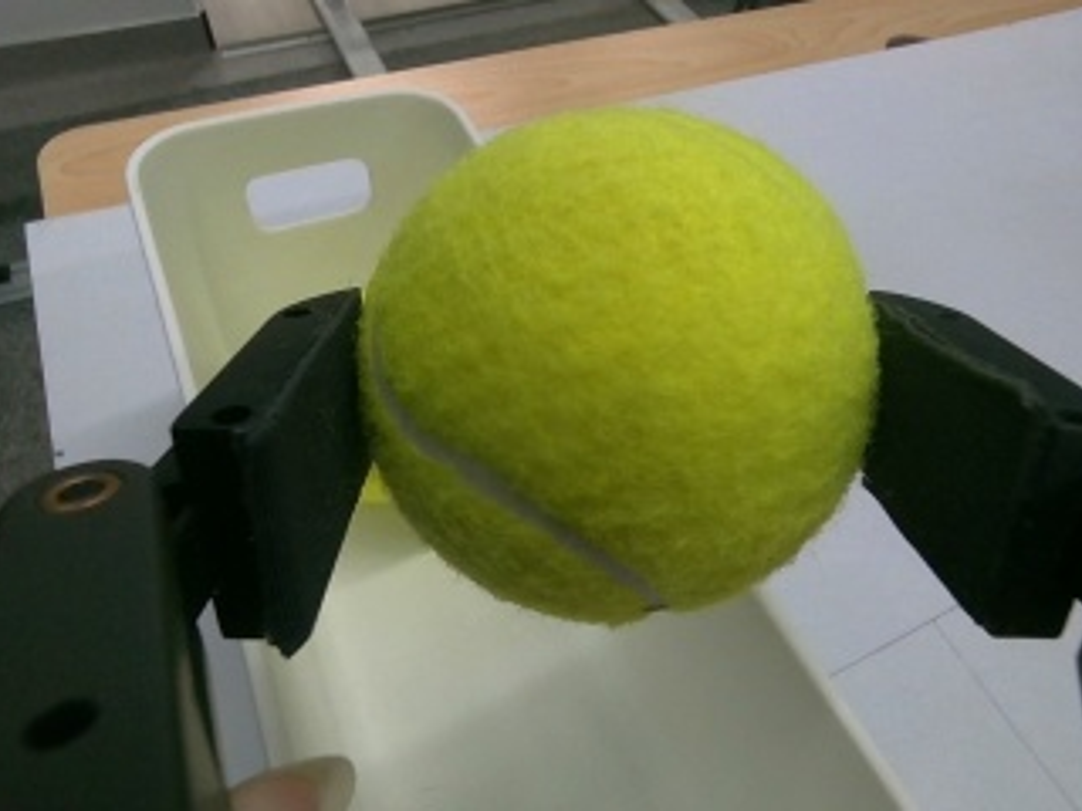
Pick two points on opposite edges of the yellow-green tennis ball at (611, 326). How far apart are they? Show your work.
Physical size ≈ 5.2 cm
Endpoints: (574, 117), (662, 606)
Size in the image = √((662 − 574)² + (606 − 117)²) = 497 px
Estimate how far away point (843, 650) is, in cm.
23.5
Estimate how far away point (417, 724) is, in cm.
20.9
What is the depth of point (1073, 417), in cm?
7.4
